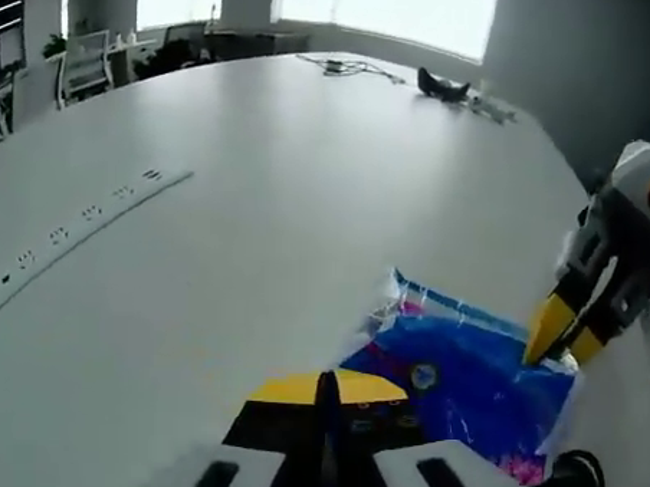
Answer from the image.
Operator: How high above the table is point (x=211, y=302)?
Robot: About 0.0 cm
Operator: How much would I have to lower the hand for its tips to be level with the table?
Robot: About 4.4 cm
